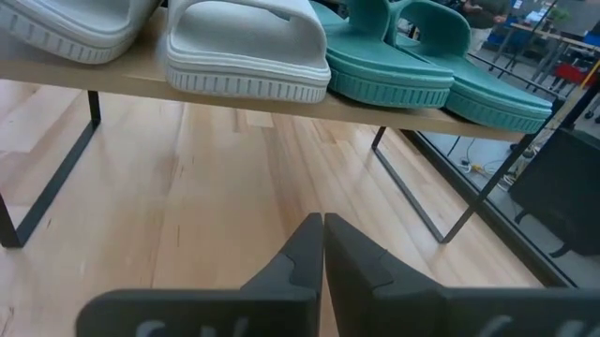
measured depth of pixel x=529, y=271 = 33.7 cm
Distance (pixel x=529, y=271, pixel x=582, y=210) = 210.6 cm
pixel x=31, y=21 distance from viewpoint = 12.2 cm
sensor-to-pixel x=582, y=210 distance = 183.3 cm
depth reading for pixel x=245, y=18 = 18.3 cm
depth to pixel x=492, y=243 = 36.4 cm
